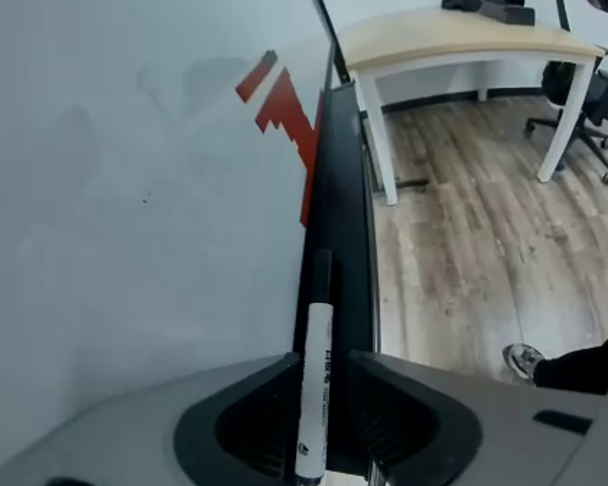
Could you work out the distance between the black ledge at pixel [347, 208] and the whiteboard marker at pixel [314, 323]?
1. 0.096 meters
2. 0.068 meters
1.
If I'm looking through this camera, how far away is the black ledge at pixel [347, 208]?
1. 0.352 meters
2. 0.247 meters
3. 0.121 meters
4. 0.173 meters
4.
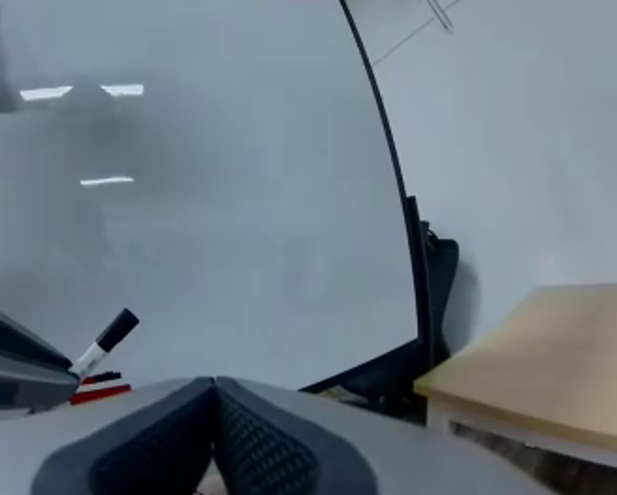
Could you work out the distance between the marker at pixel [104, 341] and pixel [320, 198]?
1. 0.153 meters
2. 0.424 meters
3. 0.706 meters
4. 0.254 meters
2.
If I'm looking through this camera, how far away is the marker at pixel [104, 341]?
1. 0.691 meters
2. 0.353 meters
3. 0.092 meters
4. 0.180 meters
4.
